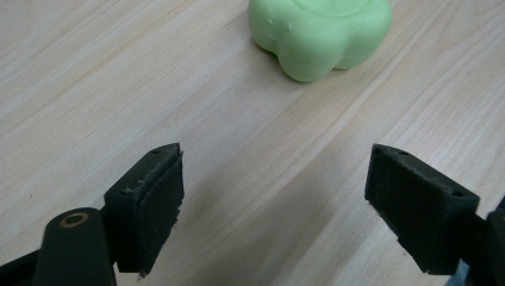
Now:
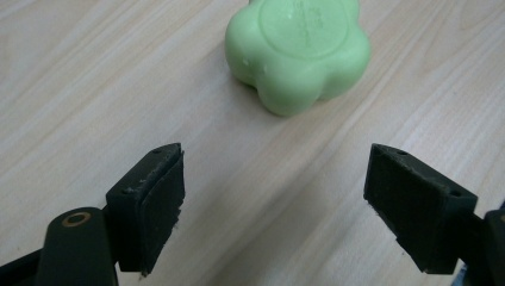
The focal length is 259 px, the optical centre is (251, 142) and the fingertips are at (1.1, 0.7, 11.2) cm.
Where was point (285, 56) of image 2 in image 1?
[311, 13]
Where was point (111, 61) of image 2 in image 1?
[134, 23]
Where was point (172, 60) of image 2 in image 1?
[193, 25]
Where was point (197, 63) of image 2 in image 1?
[217, 31]
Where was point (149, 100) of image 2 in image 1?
[169, 61]
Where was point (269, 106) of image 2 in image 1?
[289, 71]
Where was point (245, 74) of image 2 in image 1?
[268, 36]
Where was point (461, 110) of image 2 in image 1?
[475, 88]
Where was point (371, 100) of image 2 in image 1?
[386, 74]
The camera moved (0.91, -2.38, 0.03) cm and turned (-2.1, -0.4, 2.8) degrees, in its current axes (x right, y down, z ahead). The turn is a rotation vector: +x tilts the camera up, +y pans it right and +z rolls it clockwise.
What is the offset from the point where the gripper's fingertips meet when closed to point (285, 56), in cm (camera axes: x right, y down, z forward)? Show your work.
Match in image 1: (311, 13)
Lens distortion: small
With the camera's turn undone = (311, 13) rotated by (2.1, 0.4, -2.8) degrees = (307, -2)
Shift in y = -2 - 56 = -58 px
Pixels from centre = -2 - 142 = -144 px
Depth = (focal length · move down - pixels from centre · move ahead) / shift = (259 · (-2.38) - (-144) · 0.03) / (-58) = (-616.42 - (-4.32)) / (-58) = -612.1 / (-58) = 10.6 cm
Right of the camera = (x - centre x) · depth / focal length = (285 - 251) · 10.6 / 259 = 1.4 cm
Down from the camera = (y - centre y) · depth / focal length = (56 - 142) · 10.6 / 259 = -3.5 cm
Offset = (right, down, depth) - fingertips = (1.4, -3.5, 10.6) - (1.1, 0.7, 11.2) = (0.3, -4.2, -0.6) cm
Is that point where the fingertips would close? no
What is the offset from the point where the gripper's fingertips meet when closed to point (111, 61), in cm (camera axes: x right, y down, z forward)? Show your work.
Match in image 1: (134, 23)
Lens distortion: small
With the camera's turn undone = (134, 23) rotated by (2.1, 0.4, -2.8) degrees = (128, 18)
Shift in y = 18 - 61 = -43 px
Pixels from centre = 18 - 142 = -124 px
Depth = (focal length · move down - pixels from centre · move ahead) / shift = (259 · (-2.38) - (-124) · 0.03) / (-43) = (-616.42 - (-3.72)) / (-43) = -612.7 / (-43) = 14.2 cm
Right of the camera = (x - centre x) · depth / focal length = (111 - 251) · 14.2 / 259 = -7.7 cm
Down from the camera = (y - centre y) · depth / focal length = (61 - 142) · 14.2 / 259 = -4.4 cm
Offset = (right, down, depth) - fingertips = (-7.7, -4.4, 14.2) - (1.1, 0.7, 11.2) = (-8.8, -5.1, 3.0) cm
Is that point where the fingertips would close? no
